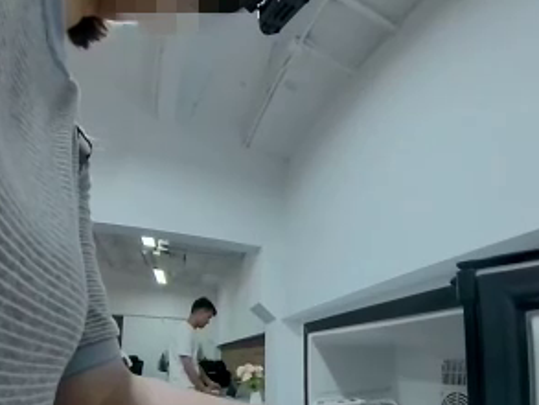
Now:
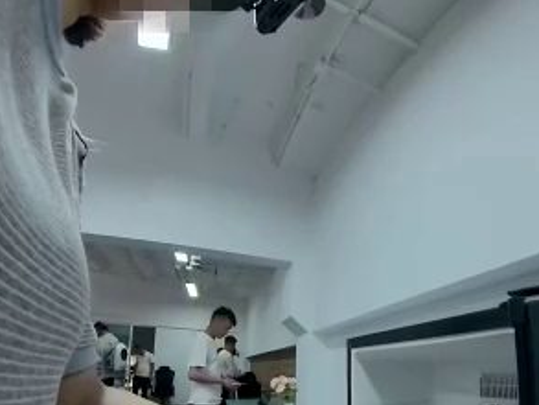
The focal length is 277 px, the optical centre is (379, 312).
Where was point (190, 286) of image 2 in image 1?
[158, 272]
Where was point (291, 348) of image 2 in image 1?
[260, 336]
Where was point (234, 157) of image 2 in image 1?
[204, 137]
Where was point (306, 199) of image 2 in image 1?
[277, 182]
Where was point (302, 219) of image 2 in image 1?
[272, 203]
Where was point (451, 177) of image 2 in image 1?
[422, 161]
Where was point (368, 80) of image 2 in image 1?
[344, 61]
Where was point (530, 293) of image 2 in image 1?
[482, 266]
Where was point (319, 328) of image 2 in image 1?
[287, 315]
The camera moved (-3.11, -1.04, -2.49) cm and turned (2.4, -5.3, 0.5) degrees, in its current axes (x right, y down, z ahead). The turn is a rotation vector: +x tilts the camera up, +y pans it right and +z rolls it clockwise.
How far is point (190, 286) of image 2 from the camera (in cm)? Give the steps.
In image 1: (158, 272)
Lens distortion: too large to triangulate
Estimated depth ≈ 372.4 cm
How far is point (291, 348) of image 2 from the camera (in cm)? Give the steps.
In image 1: (260, 336)
Lens distortion: too large to triangulate
Estimated depth ≈ 282.5 cm
